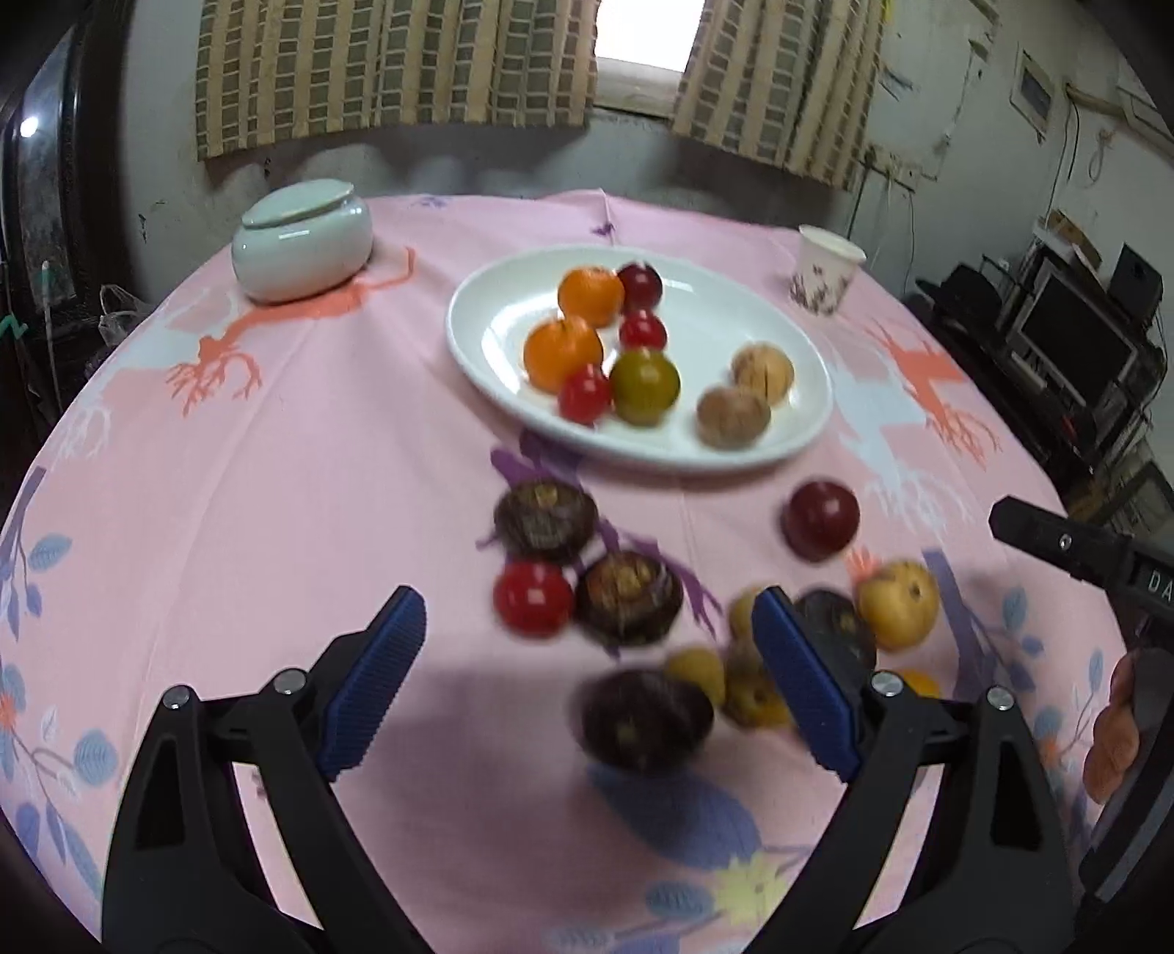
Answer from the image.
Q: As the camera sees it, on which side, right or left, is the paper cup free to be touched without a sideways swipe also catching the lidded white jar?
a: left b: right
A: b
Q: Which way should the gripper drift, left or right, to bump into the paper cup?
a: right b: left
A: a
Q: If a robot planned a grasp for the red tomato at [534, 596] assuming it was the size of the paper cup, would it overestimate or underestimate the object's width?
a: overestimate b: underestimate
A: a
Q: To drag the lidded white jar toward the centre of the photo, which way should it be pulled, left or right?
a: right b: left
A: a
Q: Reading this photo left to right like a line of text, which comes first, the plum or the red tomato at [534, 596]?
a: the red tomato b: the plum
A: a
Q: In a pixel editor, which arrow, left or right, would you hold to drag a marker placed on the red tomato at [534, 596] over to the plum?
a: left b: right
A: b
